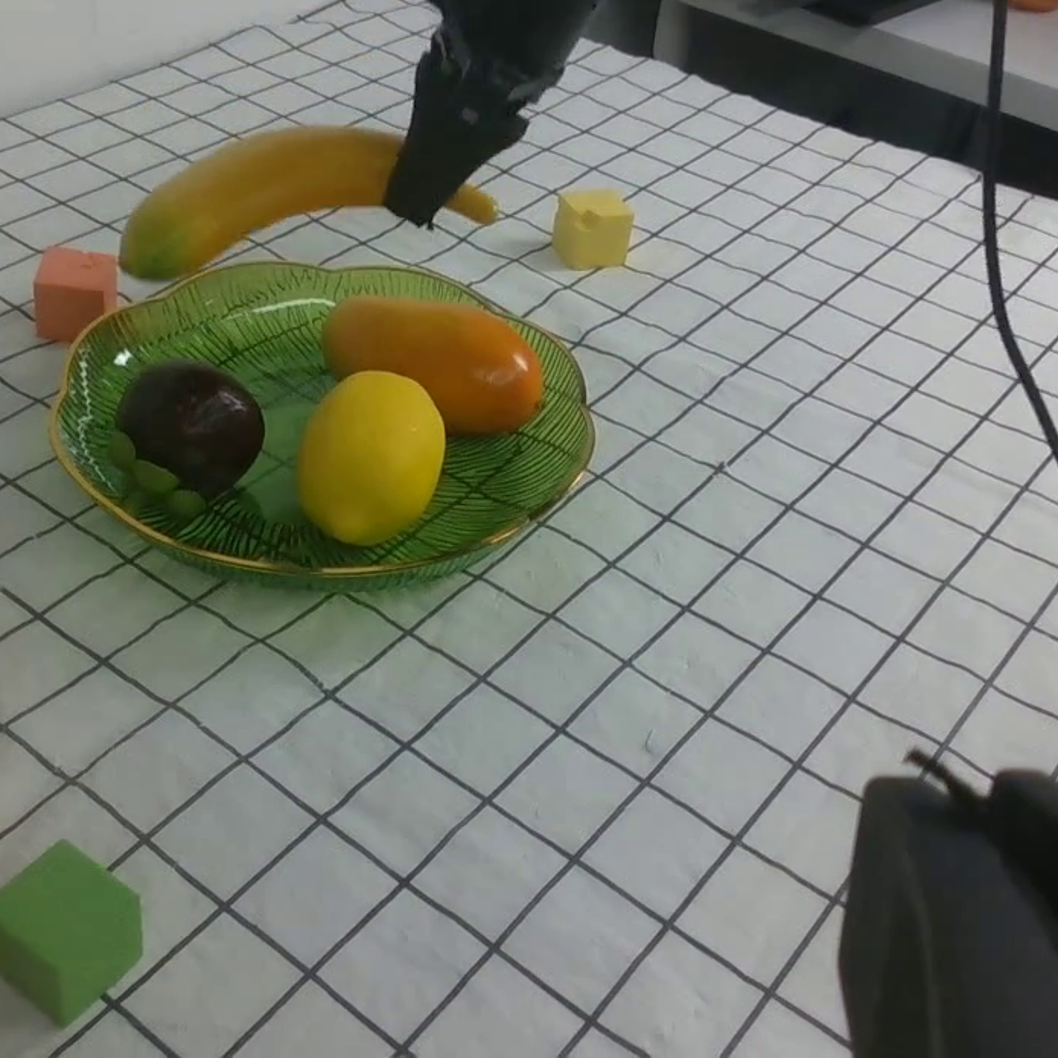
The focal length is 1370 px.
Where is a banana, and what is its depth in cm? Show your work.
Location: (302, 169)
Edges: (238, 139), (269, 224)
Apparent size = √((269 − 238)² + (224 − 139)²) = 90 px
Physical size ≈ 4.2 cm
Distance from the camera = focal length × physical size / apparent size = 1370 × 4.2 / 90 = 63.9 cm
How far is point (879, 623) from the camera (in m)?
0.626
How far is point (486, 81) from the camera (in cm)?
59.6
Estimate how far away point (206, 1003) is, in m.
0.452
